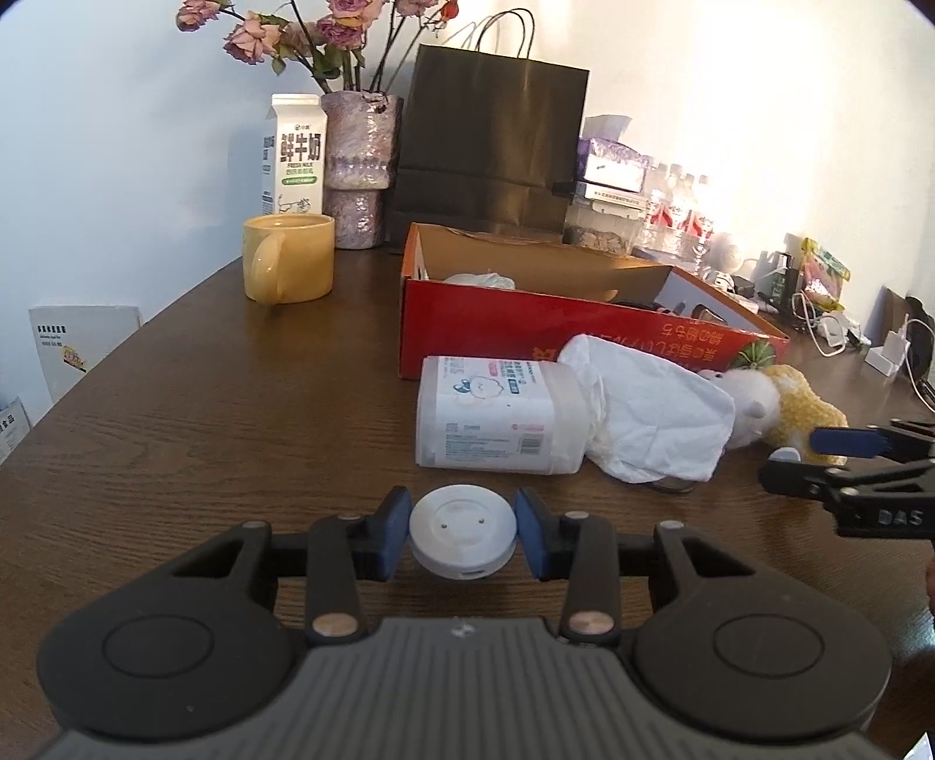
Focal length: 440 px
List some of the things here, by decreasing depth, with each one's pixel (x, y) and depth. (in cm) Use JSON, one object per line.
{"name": "plastic bottle", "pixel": [702, 220], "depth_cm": 67.6}
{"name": "plastic bottle", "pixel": [656, 188], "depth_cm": 65.8}
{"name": "black paper bag", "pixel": [487, 139], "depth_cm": 55.1}
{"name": "purple tissue box", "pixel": [604, 162], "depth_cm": 54.4}
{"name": "red cardboard box", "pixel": [563, 292], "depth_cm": 50.3}
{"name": "milk carton", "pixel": [294, 140], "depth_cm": 47.3}
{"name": "pink flower", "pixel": [343, 36], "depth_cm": 39.4}
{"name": "yellow mug", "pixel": [287, 258], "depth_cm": 36.8}
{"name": "white tissue", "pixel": [492, 280], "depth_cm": 32.8}
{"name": "plush toy", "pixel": [757, 400], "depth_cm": 24.3}
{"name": "plush toy", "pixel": [802, 411], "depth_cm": 24.3}
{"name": "white tissue", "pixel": [653, 418], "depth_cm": 23.4}
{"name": "white plastic jar", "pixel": [527, 416], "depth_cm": 20.1}

